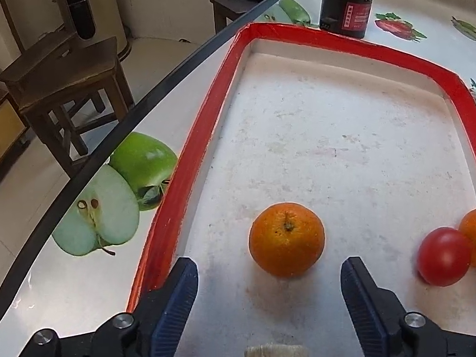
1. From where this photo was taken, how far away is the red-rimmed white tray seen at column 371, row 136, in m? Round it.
The depth is 0.20 m.
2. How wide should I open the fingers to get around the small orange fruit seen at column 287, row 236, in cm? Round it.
Probably around 3 cm.
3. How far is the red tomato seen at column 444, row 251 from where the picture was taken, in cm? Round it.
The depth is 13 cm.
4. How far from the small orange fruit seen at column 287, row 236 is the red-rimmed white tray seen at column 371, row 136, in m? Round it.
Best guess: 0.12 m.
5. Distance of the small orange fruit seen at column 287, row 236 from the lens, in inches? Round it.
Approximately 5 in.
